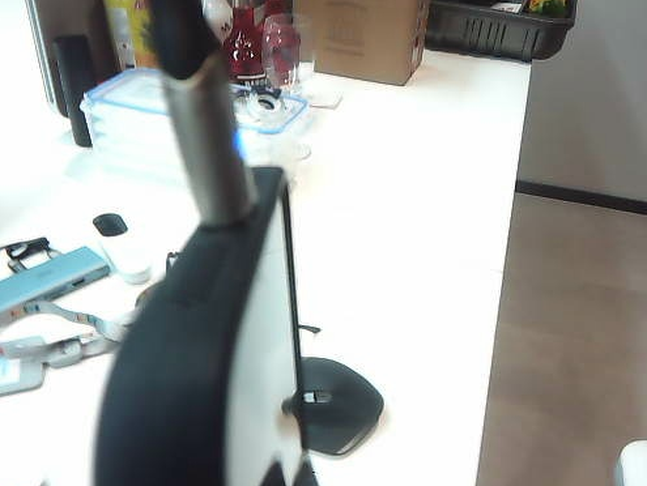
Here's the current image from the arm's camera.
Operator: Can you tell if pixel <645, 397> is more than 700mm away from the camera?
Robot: yep
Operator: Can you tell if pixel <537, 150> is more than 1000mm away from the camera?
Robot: yep
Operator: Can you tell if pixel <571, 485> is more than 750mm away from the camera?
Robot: yep
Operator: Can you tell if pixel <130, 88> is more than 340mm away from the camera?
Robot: yep
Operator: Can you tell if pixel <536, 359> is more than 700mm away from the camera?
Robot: yep
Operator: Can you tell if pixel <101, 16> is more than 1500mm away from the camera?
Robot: nope
